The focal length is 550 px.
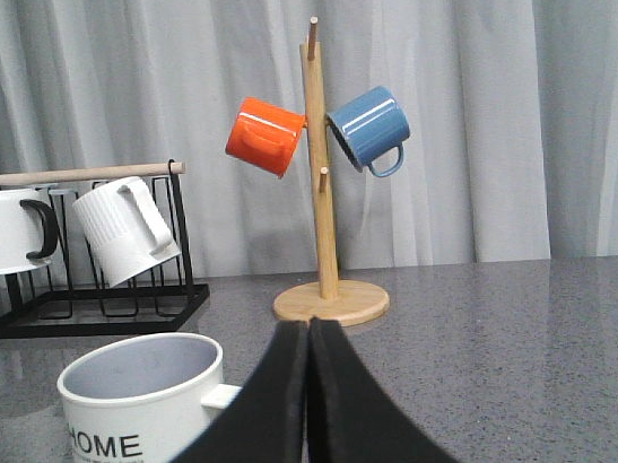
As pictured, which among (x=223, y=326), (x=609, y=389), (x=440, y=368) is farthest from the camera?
(x=223, y=326)

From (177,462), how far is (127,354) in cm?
27.3

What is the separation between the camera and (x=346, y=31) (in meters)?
0.735

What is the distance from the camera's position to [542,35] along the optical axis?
0.712 meters

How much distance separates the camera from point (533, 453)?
0.354 meters

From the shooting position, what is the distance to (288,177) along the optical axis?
0.788 m

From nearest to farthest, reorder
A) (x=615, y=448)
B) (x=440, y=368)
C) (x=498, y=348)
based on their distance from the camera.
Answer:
(x=615, y=448), (x=440, y=368), (x=498, y=348)

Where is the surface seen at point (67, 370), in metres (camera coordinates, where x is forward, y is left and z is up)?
(0.287, 0.124, -0.071)

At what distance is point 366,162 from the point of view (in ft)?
1.975

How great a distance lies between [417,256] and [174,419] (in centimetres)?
57.0

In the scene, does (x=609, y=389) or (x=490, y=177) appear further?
(x=490, y=177)

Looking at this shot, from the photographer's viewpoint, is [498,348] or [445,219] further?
[445,219]

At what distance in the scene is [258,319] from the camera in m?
0.630

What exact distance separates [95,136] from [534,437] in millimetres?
693

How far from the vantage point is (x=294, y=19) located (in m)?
0.740

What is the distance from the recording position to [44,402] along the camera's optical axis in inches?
18.59

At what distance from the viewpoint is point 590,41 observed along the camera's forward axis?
2.273ft

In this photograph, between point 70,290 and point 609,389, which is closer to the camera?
point 609,389

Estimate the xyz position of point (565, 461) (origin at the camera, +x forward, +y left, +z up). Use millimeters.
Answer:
(343, -156, -140)

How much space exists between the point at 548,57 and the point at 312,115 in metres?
0.339

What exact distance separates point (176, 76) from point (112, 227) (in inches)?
11.61

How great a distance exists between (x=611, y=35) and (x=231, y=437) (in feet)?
2.489

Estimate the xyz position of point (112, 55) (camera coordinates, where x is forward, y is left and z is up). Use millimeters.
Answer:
(777, 274, 245)
